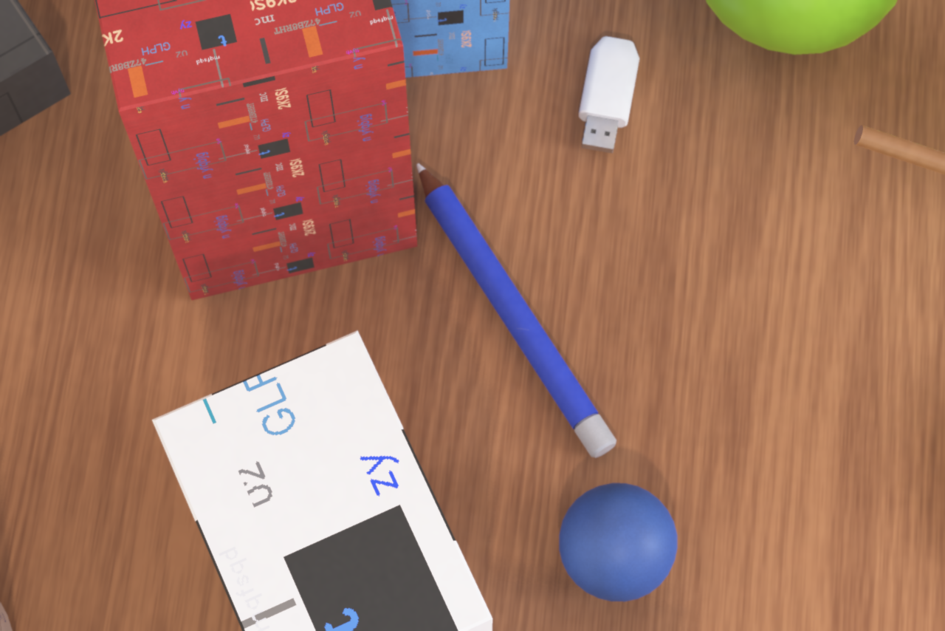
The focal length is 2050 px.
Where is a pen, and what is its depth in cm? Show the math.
Position in the image: (517, 316)
Edges: (417, 165), (606, 452)
Size in the image = sqrt((606 - 417)^2 + (452 - 165)^2) = 344 px
Actual size ≈ 13.1 cm
Depth = focal length * actual size / size in the image = 2050 * 13.1 / 344 = 78.1 cm
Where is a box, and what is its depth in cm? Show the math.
Position in the image: (266, 131)
Edges: (134, 152), (406, 92)
Size in the image = sqrt((406 - 134)^2 + (152 - 92)^2) = 279 px
Actual size ≈ 8.6 cm
Depth = focal length * actual size / size in the image = 2050 * 8.6 / 279 = 63.2 cm
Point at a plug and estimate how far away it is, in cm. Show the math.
Position in the image: (607, 91)
Edges: (597, 150), (618, 38)
Size in the image = sqrt((618 - 597)^2 + (150 - 38)^2) = 114 px
Actual size ≈ 4.6 cm
Depth = focal length * actual size / size in the image = 2050 * 4.6 / 114 = 82.7 cm
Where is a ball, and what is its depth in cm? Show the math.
Position in the image: (618, 541)
Edges: (618, 483), (618, 601)
Size in the image = 601 - 483 = 118 px
Actual size ≈ 4.0 cm
Depth = focal length * actual size / size in the image = 2050 * 4.0 / 118 = 69.5 cm
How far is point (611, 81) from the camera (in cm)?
77.8
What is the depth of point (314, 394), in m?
0.589
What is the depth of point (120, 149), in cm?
77.9
